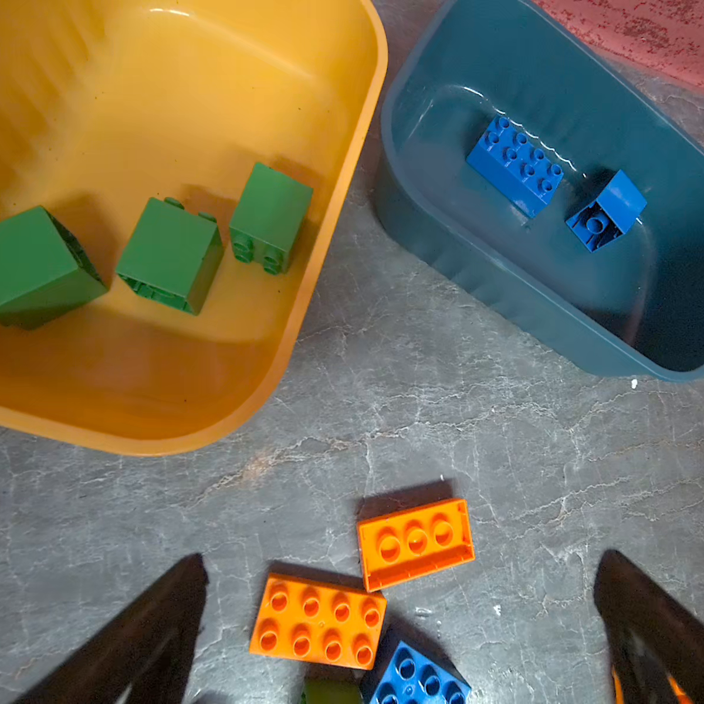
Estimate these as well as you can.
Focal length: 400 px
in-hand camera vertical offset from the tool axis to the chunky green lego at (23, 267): Up: 4.1 centimetres.
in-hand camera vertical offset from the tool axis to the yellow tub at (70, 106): Up: 10.2 centimetres.
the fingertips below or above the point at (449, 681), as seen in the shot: Above.
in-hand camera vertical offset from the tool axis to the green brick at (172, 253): Up: 4.2 centimetres.
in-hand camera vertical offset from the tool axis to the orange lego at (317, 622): Down: 11.8 centimetres.
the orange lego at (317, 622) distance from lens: 20.0 centimetres.
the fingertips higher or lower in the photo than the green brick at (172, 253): Lower.
